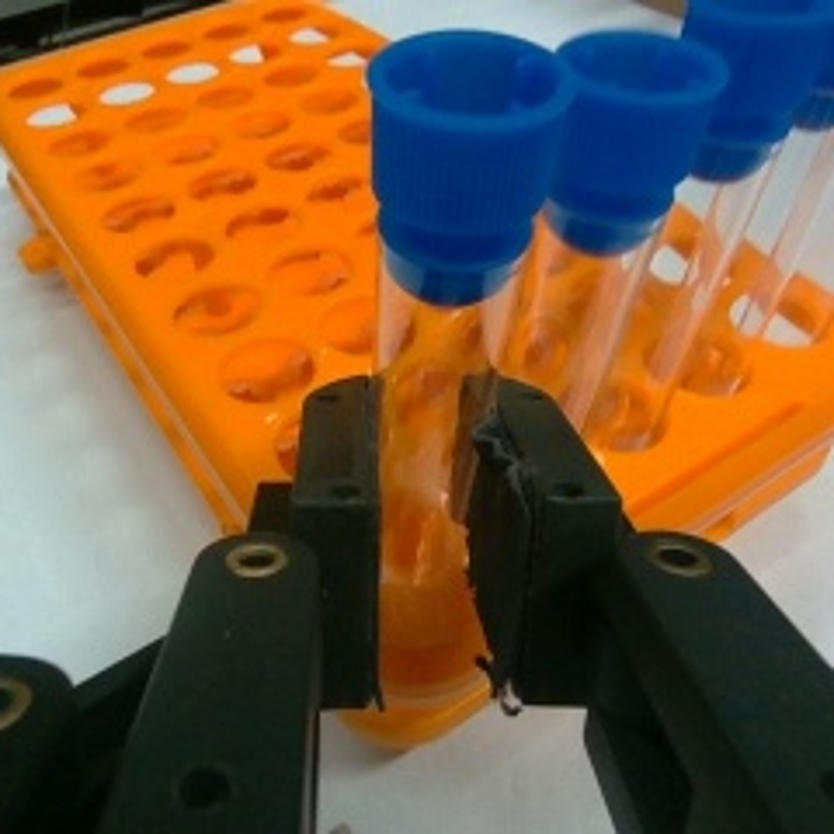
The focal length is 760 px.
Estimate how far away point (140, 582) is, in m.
0.17
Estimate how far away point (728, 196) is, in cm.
9.6
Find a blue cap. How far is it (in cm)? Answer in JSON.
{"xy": [470, 88], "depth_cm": 5.9}
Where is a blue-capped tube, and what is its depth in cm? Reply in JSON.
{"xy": [651, 78], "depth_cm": 7.3}
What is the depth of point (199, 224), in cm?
18.0
